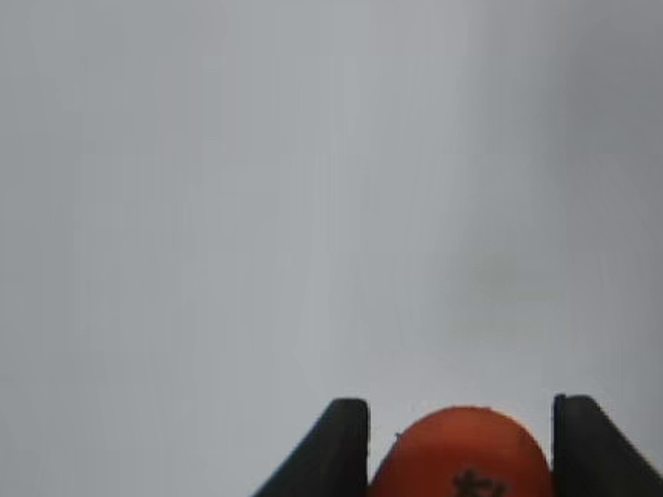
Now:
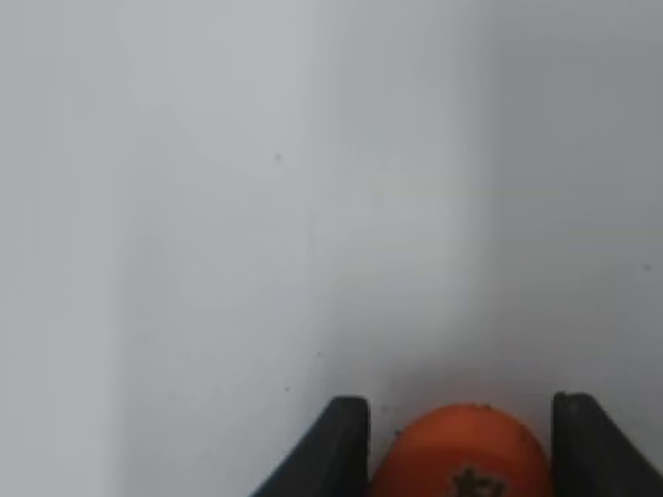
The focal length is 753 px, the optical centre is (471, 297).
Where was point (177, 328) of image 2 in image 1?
[371, 307]
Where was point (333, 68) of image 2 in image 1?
[463, 182]
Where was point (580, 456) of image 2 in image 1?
on the gripper
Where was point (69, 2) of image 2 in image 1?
[330, 137]
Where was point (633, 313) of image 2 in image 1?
[605, 316]
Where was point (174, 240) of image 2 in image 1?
[374, 262]
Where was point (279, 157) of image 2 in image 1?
[431, 224]
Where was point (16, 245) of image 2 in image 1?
[290, 258]
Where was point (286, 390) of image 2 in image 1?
[425, 343]
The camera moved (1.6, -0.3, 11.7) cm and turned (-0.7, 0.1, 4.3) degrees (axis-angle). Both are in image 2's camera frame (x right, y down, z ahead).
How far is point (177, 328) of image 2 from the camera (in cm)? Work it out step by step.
In image 1: (371, 307)
Lens distortion: small
With the camera's turn undone = (371, 307) rotated by (0.7, -0.1, -4.3) degrees = (370, 305)
Parallax in x = 370 − 177 = 193 px
Pixels from centre = 370 − 471 = -101 px
Depth = (focal length × move right − pixels from centre × move ahead) / parallax = (753 × 1.6 − (-101) × 11.7) / 193 = (1204.8 − (-1181.7)) / 193 = 2386.5 / 193 = 12.4 cm
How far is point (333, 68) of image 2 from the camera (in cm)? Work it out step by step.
In image 1: (463, 182)
Lens distortion: small
With the camera's turn undone = (463, 182) rotated by (0.7, -0.1, -4.3) degrees = (453, 174)
Parallax in x = 453 − 333 = 120 px
Pixels from centre = 453 − 471 = -18 px
Depth = (focal length × move right − pixels from centre × move ahead) / parallax = (753 × 1.6 − (-18) × 11.7) / 120 = (1204.8 − (-210.6)) / 120 = 1415.4 / 120 = 11.8 cm
